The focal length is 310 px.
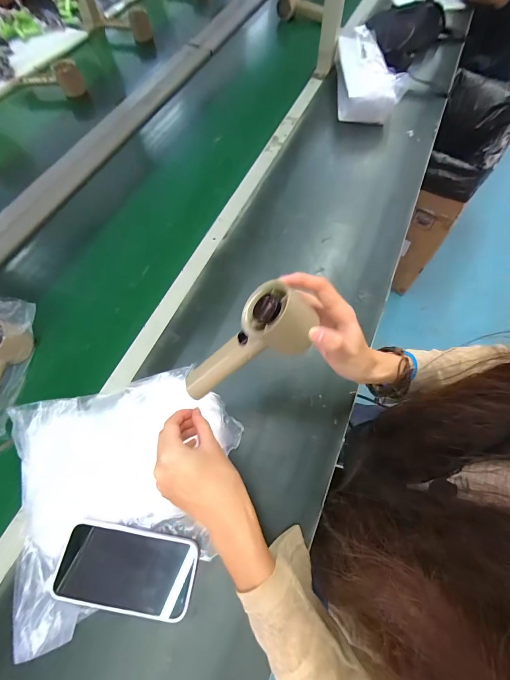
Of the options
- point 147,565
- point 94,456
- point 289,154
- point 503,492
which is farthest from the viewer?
point 289,154

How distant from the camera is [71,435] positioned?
0.390 metres

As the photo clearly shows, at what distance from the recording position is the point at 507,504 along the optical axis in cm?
19.9

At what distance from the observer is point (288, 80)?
965 mm

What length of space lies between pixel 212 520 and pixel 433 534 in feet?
0.600

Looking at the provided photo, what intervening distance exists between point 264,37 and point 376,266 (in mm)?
778

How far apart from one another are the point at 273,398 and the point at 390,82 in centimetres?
70.6

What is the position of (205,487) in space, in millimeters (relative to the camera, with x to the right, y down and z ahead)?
(-46, 139, 288)

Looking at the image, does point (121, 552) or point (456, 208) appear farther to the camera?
point (456, 208)

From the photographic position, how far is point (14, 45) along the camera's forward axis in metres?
0.796

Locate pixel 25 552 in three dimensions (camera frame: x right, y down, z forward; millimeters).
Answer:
(-261, 242, 349)

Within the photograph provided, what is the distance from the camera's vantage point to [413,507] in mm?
258

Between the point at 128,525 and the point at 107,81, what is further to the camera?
the point at 107,81

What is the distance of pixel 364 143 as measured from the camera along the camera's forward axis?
0.702 m

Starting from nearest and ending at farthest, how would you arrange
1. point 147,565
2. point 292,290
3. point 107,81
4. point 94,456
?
point 292,290 < point 147,565 < point 94,456 < point 107,81

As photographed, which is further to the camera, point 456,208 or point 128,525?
point 456,208

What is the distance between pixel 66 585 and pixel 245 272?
0.463 meters

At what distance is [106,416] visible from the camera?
415mm

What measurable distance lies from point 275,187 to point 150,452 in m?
0.527

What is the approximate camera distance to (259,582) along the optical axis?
27.0 centimetres

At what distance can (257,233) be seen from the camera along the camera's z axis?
555 mm

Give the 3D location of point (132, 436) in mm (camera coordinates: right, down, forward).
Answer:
(-163, 128, 408)

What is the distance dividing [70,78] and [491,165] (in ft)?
3.619
